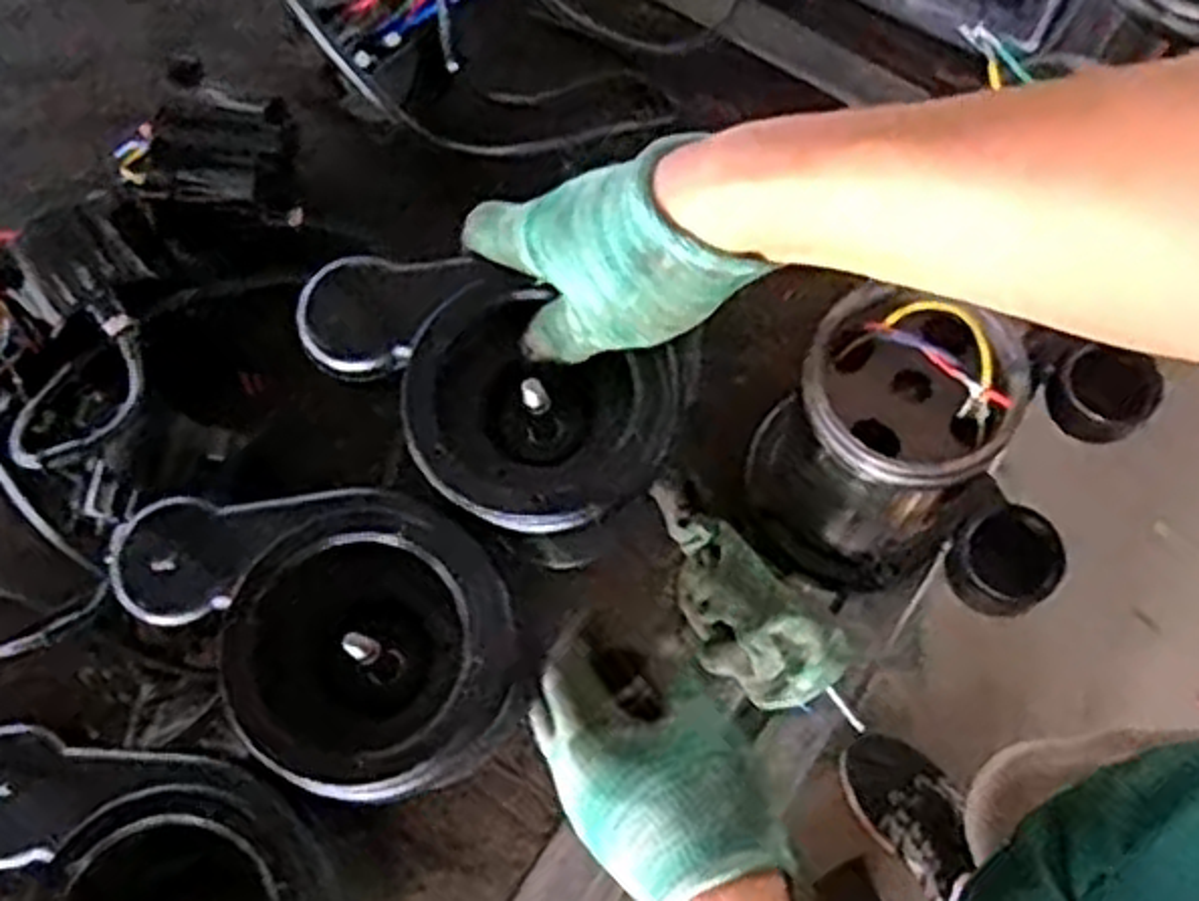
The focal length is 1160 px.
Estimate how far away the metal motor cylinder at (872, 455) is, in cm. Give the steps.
Edge pixels: (969, 307), (810, 575)
Physical size ≈ 14.7 cm
Apparent size = √((969 − 810)² + (575 − 307)²) = 312 px
Distance from the camera = focal length × physical size ÷ apparent size = 1160 × 14.7 ÷ 312 = 54.7 cm
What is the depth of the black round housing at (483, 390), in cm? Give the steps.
Edge pixels: (293, 313), (675, 443)
Physical size ≈ 17.9 cm
Apparent size = √((675 − 293)² + (443 − 313)²) = 404 px
Distance from the camera = focal length × physical size ÷ apparent size = 1160 × 17.9 ÷ 404 = 51.4 cm
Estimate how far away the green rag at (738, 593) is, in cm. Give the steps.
Edge pixels: (650, 494), (846, 665)
Physical size ≈ 13.8 cm
Apparent size = √((846 − 650)² + (665 − 494)²) = 260 px
Distance from the camera = focal length × physical size ÷ apparent size = 1160 × 13.8 ÷ 260 = 61.6 cm
